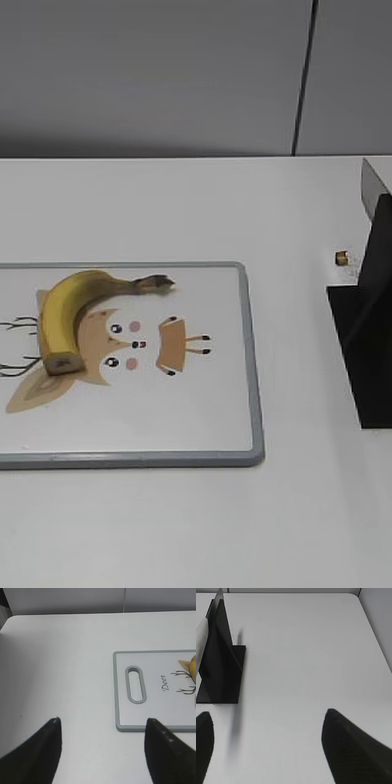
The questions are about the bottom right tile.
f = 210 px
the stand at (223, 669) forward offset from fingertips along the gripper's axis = 10.9 in
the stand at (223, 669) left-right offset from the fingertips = 3.2 in to the left
